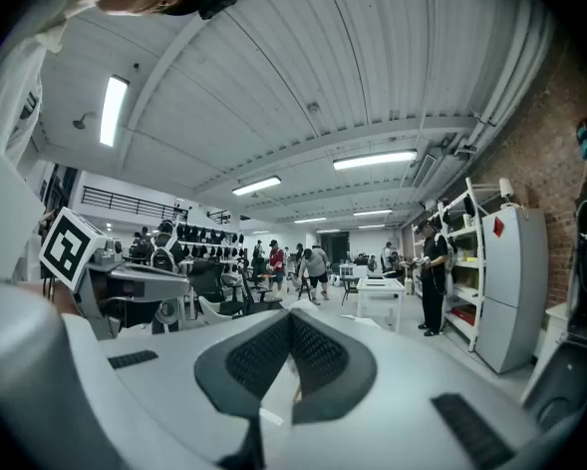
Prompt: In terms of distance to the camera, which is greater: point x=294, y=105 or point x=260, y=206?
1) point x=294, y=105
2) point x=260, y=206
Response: 2

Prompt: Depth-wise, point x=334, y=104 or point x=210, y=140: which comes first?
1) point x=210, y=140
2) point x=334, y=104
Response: 2

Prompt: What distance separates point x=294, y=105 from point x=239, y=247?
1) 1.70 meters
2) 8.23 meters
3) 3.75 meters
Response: 3

